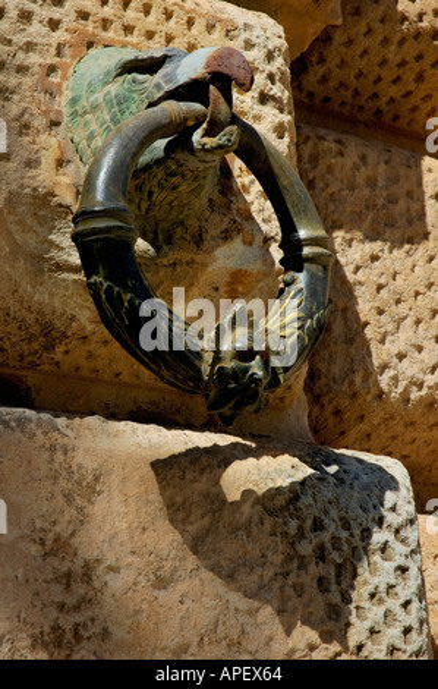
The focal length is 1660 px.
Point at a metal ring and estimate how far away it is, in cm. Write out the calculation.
Location: (134, 289)
Opposite edges: (113, 131), (283, 383)
Size in the image = sqrt((283 - 113)^2 + (383 - 131)^2) = 304 px
Real size: about 27.0 cm
Distance = focal length * real size / size in the image = 1660 * 27.0 / 304 = 147.4 cm
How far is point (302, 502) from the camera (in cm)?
164.0
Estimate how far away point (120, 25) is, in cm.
171.3
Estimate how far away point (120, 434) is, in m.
1.579
